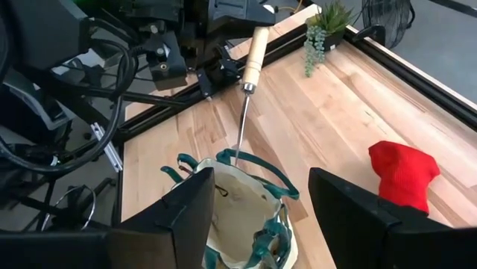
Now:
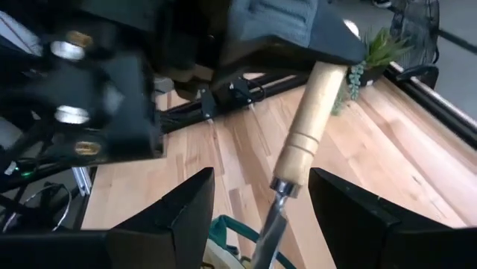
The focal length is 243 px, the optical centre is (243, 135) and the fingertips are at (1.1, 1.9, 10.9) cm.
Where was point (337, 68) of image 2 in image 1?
[264, 28]
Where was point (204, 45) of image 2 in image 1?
[198, 28]
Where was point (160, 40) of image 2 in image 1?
[180, 26]
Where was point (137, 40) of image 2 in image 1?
[171, 27]
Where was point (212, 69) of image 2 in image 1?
[203, 40]
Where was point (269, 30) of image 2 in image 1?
[225, 13]
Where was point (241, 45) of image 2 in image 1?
[214, 22]
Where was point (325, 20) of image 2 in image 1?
[252, 5]
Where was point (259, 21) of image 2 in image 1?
[221, 11]
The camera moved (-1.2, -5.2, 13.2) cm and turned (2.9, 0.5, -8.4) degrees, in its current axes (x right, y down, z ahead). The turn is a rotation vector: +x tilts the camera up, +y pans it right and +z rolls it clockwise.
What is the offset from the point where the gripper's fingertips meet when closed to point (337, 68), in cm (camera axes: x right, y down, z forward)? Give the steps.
Match in image 1: (264, 28)
Lens distortion: small
Corrected for the turn = (264, 28) rotated by (-2.9, -0.5, 8.4) degrees = (276, 46)
Shift in x = 276 - 337 = -61 px
Pixels from centre = 276 - 243 = 33 px
Depth = (focal length × move right - pixels from centre × move ahead) / shift = (243 × (-1.2) - 33 × 13.2) / (-61) = (-291.6 - 435.6) / (-61) = -727.2 / (-61) = 11.9 cm
Right of the camera = (x - centre x) × depth / focal length = (337 - 243) × 11.9 / 243 = 4.6 cm
Down from the camera = (y - centre y) × depth / focal length = (68 - 135) × 11.9 / 243 = -3.3 cm
From the fingertips = (right, down, depth) - fingertips = (4.6, -3.3, 11.9) - (1.1, 1.9, 10.9) = (3.5, -5.2, 1.0) cm
Is that point where the fingertips would close? no
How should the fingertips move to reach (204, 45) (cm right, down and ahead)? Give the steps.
Match in image 1: (198, 28)
Lens distortion: small
Corrected for the turn = (198, 28) rotated by (-2.9, -0.5, 8.4) degrees = (212, 37)
Shift in x = 212 - 204 = 8 px, too small to triangulate
Estimated depth ≈ 12.3 cm
Right of the camera = (x - centre x) × depth / focal length = (204 - 243) × 12.3 / 243 = -2.0 cm
Down from the camera = (y - centre y) × depth / focal length = (45 - 135) × 12.3 / 243 = -4.6 cm
From the fingertips = (right, down, depth) - fingertips = (-2.0, -4.6, 12.3) - (1.1, 1.9, 10.9) = (-3.1, -6.5, 1.4) cm
Is that point where the fingertips would close? no
